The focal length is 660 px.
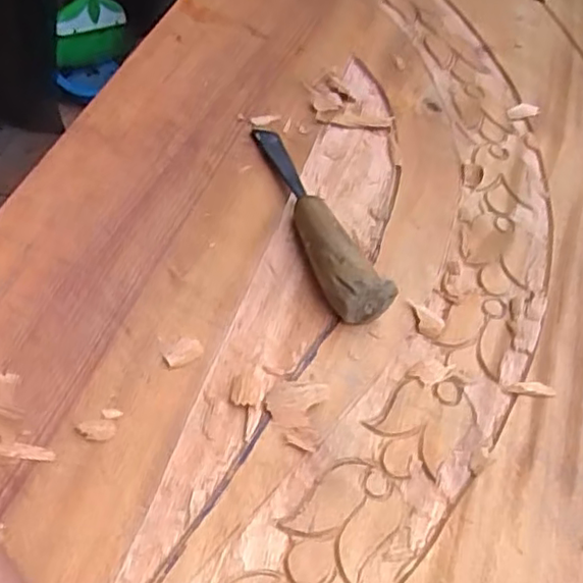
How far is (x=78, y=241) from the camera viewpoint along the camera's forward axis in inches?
18.54

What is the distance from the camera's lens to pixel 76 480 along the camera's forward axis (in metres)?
0.377

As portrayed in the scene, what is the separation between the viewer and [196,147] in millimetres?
550

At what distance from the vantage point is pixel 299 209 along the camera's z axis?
515 mm

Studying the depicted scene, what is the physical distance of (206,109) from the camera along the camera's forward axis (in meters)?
0.574

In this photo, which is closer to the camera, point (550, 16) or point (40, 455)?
point (40, 455)

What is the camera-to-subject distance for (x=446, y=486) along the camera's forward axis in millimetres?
428

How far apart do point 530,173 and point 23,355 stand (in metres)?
0.480

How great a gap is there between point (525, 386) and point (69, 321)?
1.060ft

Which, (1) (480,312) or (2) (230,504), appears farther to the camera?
(1) (480,312)

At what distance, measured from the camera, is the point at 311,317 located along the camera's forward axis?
481 mm

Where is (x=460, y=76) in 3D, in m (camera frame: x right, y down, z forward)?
(0.177, -0.225, 0.701)

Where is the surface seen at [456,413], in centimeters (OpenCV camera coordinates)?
(11.5, 8.5, 46.3)

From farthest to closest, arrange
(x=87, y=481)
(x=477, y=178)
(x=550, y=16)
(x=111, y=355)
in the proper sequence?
(x=550, y=16), (x=477, y=178), (x=111, y=355), (x=87, y=481)

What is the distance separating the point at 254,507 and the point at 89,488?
96 mm

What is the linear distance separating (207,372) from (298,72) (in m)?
0.330

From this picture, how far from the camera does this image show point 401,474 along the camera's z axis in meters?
0.425

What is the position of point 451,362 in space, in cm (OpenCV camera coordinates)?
(11.6, 5.2, 48.5)

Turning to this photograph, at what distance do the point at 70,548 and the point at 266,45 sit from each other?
492 mm

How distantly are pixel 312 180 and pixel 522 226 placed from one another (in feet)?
0.628

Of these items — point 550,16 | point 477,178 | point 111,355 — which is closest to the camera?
point 111,355

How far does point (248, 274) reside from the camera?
0.489 m

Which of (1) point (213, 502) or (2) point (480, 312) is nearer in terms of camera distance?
(1) point (213, 502)
